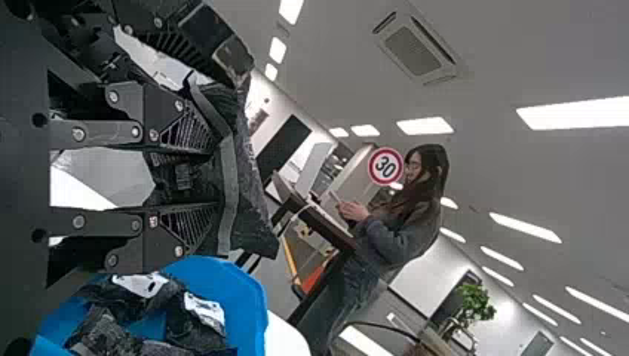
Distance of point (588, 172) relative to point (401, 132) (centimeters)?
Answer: 249 cm.
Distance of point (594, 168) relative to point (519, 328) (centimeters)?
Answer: 550 cm.
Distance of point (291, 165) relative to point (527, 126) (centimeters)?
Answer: 510 cm.
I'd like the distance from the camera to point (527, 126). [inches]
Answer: 117 in.
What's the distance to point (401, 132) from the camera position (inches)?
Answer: 198 in.
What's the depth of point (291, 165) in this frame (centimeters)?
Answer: 737 cm.
